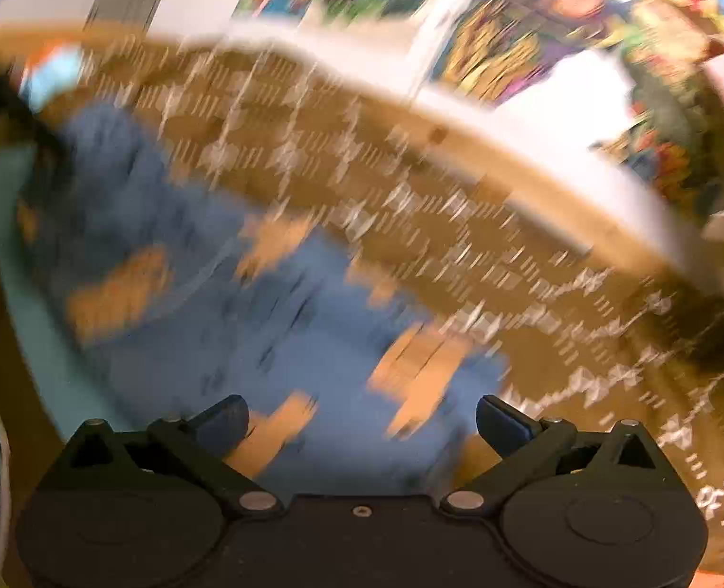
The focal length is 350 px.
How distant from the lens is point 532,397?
8.19 inches

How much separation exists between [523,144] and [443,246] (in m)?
0.27

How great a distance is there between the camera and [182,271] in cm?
22.0

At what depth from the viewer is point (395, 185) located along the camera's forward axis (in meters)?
0.42

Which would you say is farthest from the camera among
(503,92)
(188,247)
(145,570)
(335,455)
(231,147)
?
(503,92)

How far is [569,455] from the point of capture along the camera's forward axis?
0.07m

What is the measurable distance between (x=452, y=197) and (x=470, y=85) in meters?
0.24

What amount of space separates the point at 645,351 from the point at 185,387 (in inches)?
15.00

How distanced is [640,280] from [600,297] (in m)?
0.07

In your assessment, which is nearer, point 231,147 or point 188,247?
point 188,247

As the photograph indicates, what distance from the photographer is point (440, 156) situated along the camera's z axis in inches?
19.27

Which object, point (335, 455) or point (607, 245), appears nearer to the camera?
point (335, 455)

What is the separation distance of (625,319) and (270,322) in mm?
382

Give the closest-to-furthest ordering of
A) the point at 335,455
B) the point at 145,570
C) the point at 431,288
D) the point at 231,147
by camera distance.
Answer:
the point at 145,570 → the point at 335,455 → the point at 431,288 → the point at 231,147

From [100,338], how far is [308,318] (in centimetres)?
12.6

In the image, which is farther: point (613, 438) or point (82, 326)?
point (82, 326)

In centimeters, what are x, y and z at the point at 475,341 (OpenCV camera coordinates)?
(7.5, 3.1, 22.7)

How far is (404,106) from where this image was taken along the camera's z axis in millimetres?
492

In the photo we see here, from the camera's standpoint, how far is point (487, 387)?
200 millimetres

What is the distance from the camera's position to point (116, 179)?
0.23 m

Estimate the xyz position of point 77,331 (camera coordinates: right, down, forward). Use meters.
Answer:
(-0.160, 0.018, 0.152)

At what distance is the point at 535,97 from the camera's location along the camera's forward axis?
45.6 cm

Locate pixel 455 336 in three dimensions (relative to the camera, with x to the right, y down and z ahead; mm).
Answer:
(61, 27, 227)
